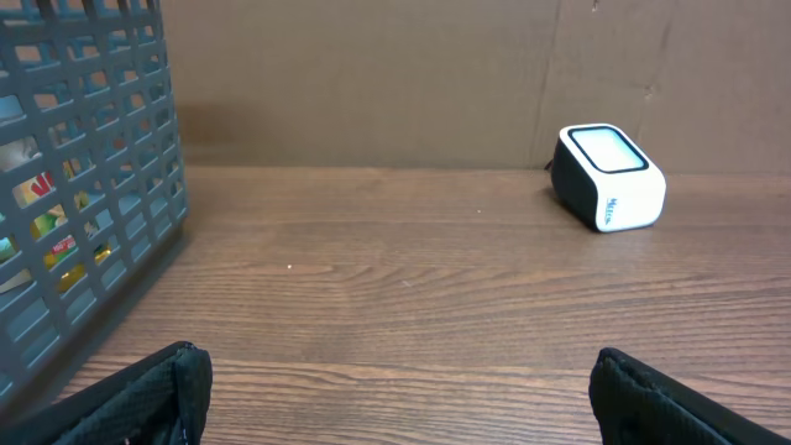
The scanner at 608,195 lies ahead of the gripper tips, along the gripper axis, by 13.1 in.
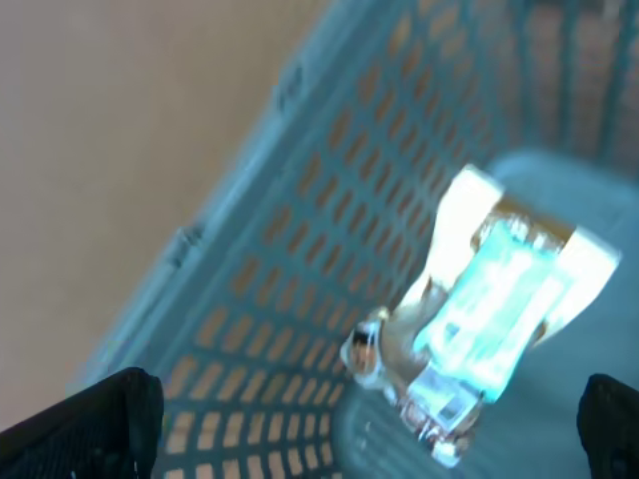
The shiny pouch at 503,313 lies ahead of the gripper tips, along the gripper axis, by 8.6 in.
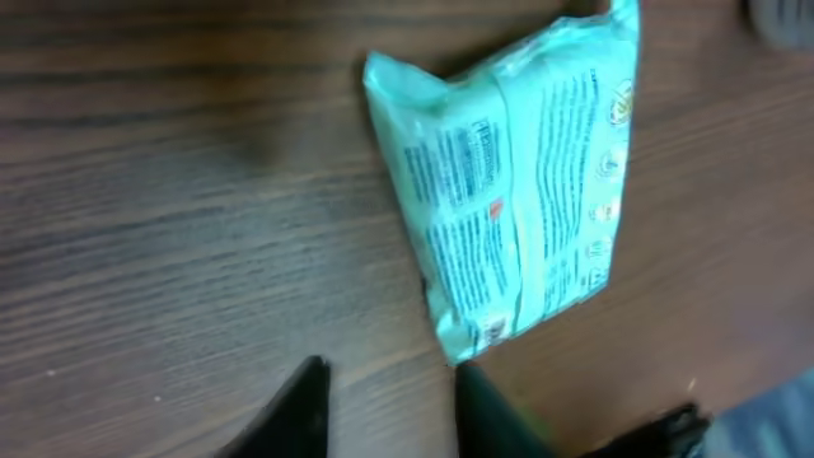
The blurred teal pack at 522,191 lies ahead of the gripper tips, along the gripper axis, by 1.7 in.
